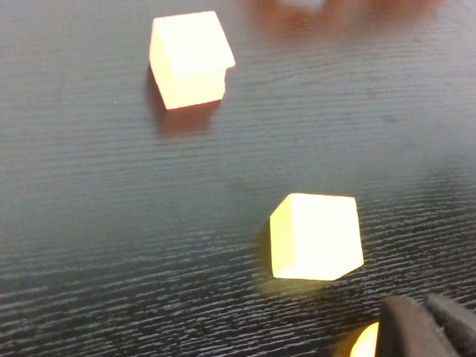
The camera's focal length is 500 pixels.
Width-wise, the yellow cube at (314, 232) comes in at 1.9 in.
Seen from the camera, the yellow cube at (314, 232) lies at a depth of 10.1 in.
